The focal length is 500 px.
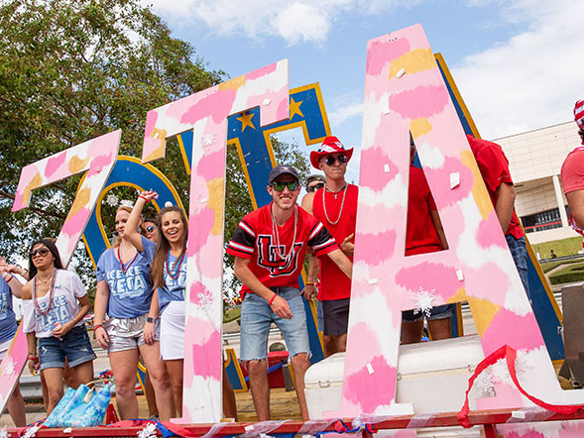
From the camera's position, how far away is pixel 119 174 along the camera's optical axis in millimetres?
5524

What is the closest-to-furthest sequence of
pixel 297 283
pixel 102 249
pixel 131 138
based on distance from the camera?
pixel 297 283
pixel 102 249
pixel 131 138

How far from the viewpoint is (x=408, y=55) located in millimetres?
3109

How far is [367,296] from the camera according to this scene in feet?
9.25

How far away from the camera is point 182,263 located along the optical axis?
12.9 feet

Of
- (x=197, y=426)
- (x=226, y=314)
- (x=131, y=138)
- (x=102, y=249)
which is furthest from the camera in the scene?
(x=226, y=314)

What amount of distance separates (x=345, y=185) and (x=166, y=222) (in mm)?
1428

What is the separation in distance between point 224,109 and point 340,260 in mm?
1375

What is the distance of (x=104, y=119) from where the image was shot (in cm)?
1135

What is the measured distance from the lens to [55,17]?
1170cm

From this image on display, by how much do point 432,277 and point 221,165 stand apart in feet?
5.43

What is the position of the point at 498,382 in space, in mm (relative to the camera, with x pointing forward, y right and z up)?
(2414, 994, -785)

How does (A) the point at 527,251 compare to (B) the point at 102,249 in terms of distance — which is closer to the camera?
(A) the point at 527,251

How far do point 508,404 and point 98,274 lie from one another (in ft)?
10.7

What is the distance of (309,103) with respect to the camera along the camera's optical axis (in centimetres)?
485

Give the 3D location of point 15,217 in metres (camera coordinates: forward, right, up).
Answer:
(11.72, -6.26, 0.04)

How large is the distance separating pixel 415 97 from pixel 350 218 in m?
1.17

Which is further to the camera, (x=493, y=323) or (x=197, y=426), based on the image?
(x=197, y=426)

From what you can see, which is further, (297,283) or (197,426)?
(297,283)

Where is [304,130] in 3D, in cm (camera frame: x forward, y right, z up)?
(489, 13, 87)

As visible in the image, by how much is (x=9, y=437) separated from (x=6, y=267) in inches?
70.1

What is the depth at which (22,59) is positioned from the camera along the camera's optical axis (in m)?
10.4

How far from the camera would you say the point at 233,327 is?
2348cm
